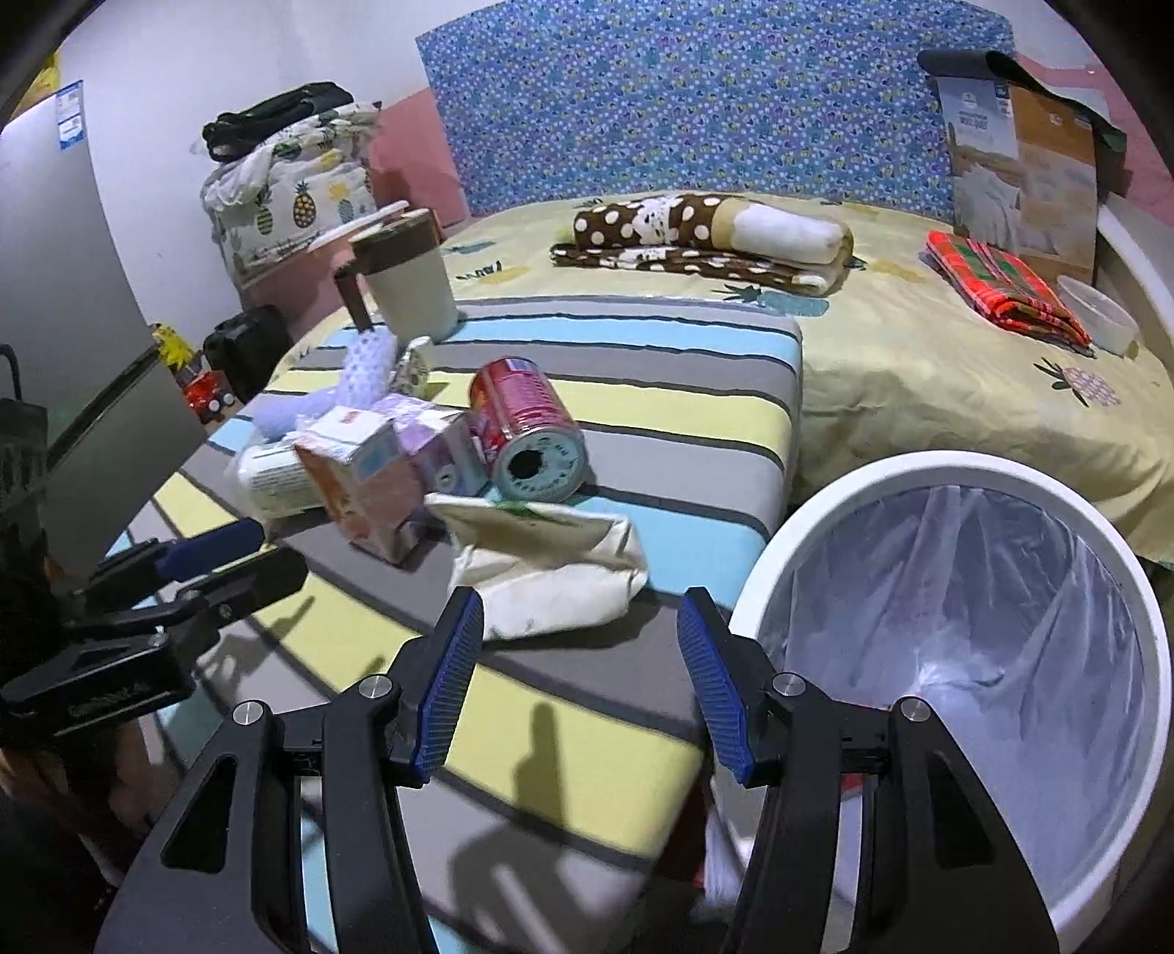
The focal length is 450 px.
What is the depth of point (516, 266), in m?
0.831
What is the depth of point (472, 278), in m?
0.827
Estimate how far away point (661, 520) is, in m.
0.212
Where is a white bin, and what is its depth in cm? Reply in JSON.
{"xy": [954, 470], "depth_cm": 17.3}
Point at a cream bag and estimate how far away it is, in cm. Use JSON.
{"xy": [544, 566], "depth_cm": 18.4}
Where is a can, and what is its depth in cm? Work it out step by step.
Pixel: (525, 426)
Endpoints: (480, 445), (571, 417)
Apparent size = √((571 − 480)² + (445 − 417)²) = 95 px
Actual size ≈ 4.6 cm
Depth = focal length × actual size ÷ apparent size = 450 × 4.6 ÷ 95 = 21.8 cm
